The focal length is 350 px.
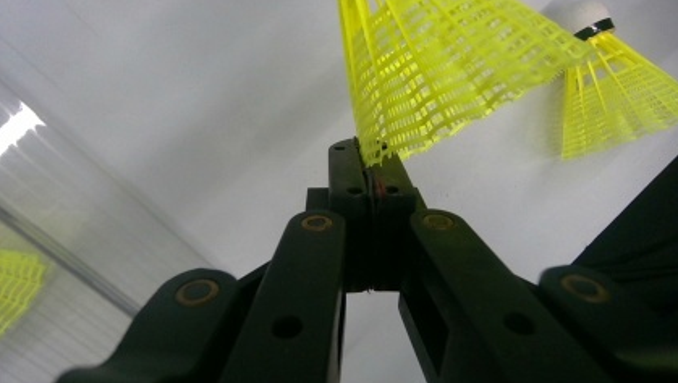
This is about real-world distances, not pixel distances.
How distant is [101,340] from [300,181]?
12.9cm

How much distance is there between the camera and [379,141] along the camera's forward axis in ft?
0.335

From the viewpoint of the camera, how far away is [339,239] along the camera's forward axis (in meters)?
0.076

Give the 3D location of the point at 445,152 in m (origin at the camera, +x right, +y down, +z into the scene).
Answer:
(0.061, -0.022, 0.202)

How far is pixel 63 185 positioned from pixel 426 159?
0.183 m

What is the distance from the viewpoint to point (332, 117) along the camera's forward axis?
0.607 feet

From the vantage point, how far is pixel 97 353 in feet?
0.582

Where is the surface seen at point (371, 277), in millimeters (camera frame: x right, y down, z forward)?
(8, 22, 92)

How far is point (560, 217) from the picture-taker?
225mm

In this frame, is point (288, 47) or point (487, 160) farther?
point (487, 160)

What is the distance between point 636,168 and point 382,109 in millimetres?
230

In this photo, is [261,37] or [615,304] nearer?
[615,304]

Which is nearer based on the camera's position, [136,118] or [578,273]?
[578,273]

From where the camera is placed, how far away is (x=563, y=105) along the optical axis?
199 mm

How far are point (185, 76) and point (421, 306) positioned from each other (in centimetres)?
15.0

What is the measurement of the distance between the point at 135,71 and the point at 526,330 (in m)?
0.182

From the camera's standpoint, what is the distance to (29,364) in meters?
0.172

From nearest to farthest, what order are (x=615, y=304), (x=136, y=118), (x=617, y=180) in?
(x=615, y=304)
(x=136, y=118)
(x=617, y=180)

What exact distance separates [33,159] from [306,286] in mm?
168

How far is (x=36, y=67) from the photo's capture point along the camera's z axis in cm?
15.4

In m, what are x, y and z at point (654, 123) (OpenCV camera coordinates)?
(0.146, -0.031, 0.161)

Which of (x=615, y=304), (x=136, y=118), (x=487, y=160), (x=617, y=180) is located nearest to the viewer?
(x=615, y=304)

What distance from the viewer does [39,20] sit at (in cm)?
15.2
